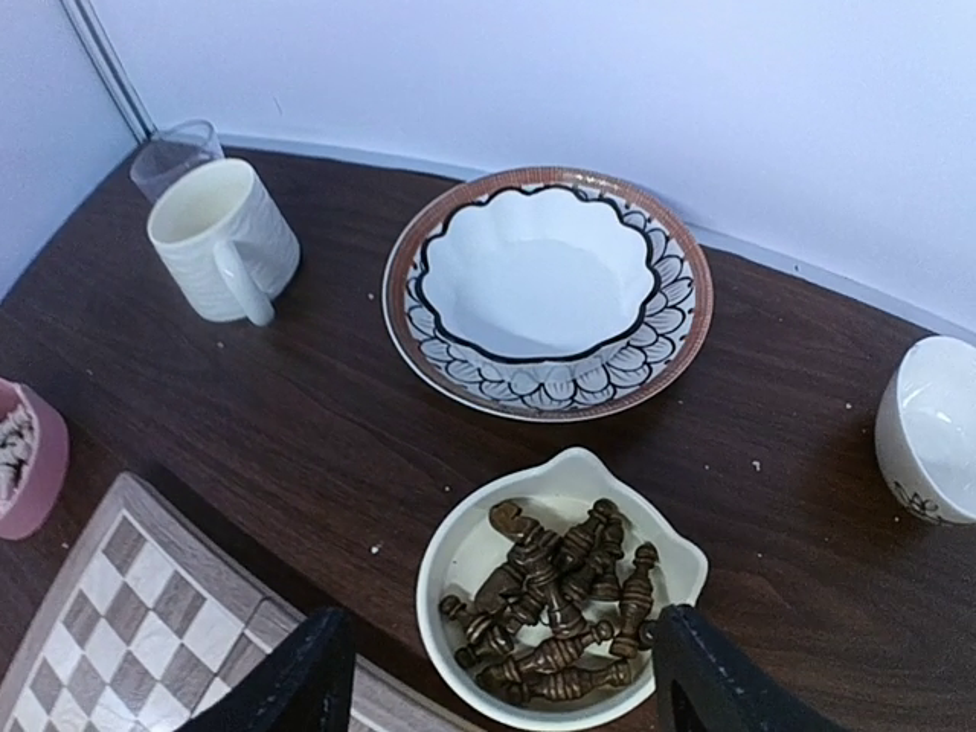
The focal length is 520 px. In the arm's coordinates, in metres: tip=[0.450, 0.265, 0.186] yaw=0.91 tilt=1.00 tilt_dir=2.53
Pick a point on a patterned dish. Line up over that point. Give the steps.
Patterned dish: at (601, 380)
Where the gripper would land: (528, 654)
Gap right in the picture ≈ 0.048 m
Gap up in the picture ≈ 0.150 m
Picture right, in the arm's axes = (cos(yaw), sin(yaw)) = (cos(0.91), sin(0.91)) = (0.614, 0.790)
Picture up, in the arm's axes = (-sin(yaw), cos(yaw)) = (-0.790, 0.614)
Move = gap right × picture right + gap up × picture up = 0.048 × (0.614, 0.790) + 0.150 × (-0.790, 0.614) = (-0.089, 0.130) m
New position = tip + move = (0.450, 0.265) + (-0.089, 0.130) = (0.361, 0.395) m
Distance to move = √((-0.089)² + 0.130²) = 0.158 m
Already lined up (within 0.02 m)? 0.158 ≥ 0.02, so no
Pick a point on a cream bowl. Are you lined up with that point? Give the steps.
Cream bowl: at (926, 412)
Where the gripper would land: (528, 654)
Gap right in the picture ≈ 0.263 m
Gap up in the picture ≈ 0.103 m
Picture right, in the arm's axes = (cos(yaw), sin(yaw)) = (cos(0.91), sin(0.91)) = (0.614, 0.790)
Picture up, in the arm's axes = (-sin(yaw), cos(yaw)) = (-0.790, 0.614)
Move = gap right × picture right + gap up × picture up = 0.263 × (0.614, 0.790) + 0.103 × (-0.790, 0.614) = (0.080, 0.271) m
New position = tip + move = (0.450, 0.265) + (0.080, 0.271) = (0.530, 0.536) m
Distance to move = √(0.080² + 0.271²) = 0.283 m
Lined up (within 0.02 m)? 0.283 ≥ 0.02, so no
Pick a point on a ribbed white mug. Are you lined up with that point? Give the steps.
Ribbed white mug: at (221, 237)
Where the gripper would land: (528, 654)
Gap right in the picture ≈ -0.188 m
Gap up in the picture ≈ 0.232 m
Picture right, in the arm's axes = (cos(yaw), sin(yaw)) = (cos(0.91), sin(0.91)) = (0.614, 0.790)
Picture up, in the arm's axes = (-sin(yaw), cos(yaw)) = (-0.790, 0.614)
Move = gap right × picture right + gap up × picture up = -0.188 × (0.614, 0.790) + 0.232 × (-0.790, 0.614) = (-0.299, -0.006) m
New position = tip + move = (0.450, 0.265) + (-0.299, -0.006) = (0.151, 0.259) m
Distance to move = √((-0.299)² + (-0.006)²) = 0.299 m
Lined up (within 0.02 m)? 0.299 ≥ 0.02, so no
